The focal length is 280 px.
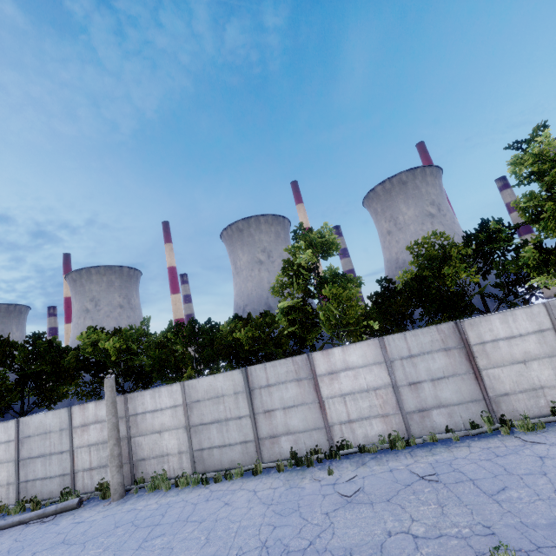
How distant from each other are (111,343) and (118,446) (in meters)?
8.26

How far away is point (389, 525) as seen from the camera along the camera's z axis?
620 centimetres

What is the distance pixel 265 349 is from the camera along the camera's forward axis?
14.1 metres

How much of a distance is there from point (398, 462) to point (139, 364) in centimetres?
1776

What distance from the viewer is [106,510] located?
1019 centimetres

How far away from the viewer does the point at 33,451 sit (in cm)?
1314

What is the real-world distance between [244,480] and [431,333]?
28.9 feet

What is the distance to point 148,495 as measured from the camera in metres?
10.6

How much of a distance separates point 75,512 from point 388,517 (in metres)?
11.6

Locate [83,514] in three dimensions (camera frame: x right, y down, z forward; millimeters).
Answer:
(-7164, 8735, 10258)

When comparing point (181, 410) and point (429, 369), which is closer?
point (429, 369)

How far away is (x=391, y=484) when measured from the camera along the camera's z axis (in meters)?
7.72

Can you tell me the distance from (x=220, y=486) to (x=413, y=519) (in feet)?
21.8

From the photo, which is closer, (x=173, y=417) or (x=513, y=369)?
(x=513, y=369)

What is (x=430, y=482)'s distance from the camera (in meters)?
7.39

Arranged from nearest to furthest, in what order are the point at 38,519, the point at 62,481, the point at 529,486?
the point at 529,486, the point at 38,519, the point at 62,481

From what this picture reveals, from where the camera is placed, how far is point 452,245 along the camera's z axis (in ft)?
59.0

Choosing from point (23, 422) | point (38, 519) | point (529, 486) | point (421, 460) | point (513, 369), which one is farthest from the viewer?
point (23, 422)

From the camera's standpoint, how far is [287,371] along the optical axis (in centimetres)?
1166

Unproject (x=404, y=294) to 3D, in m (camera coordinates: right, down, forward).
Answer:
(7.78, 1.04, 17.11)

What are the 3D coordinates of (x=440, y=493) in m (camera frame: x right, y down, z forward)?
(4.00, 5.32, 6.86)

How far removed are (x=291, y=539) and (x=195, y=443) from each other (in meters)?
6.52
